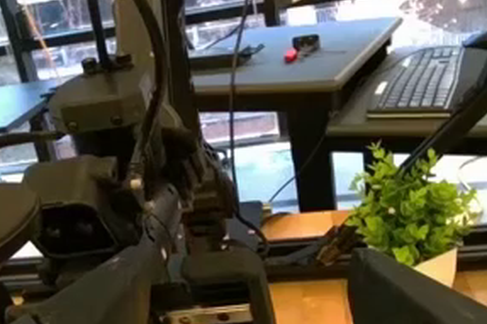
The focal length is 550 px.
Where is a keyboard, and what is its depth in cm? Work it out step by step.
Pixel: (416, 87)
Endpoints: (377, 79), (457, 79)
Size in the image = 457 - 377 = 80 px
Real size: about 15.4 cm
Distance = focal length * real size / size in the image = 550 * 15.4 / 80 = 105.9 cm
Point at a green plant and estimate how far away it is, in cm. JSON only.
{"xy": [408, 219], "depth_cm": 55.4}
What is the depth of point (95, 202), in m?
0.262
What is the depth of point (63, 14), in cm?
339.0
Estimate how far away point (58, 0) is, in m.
3.365
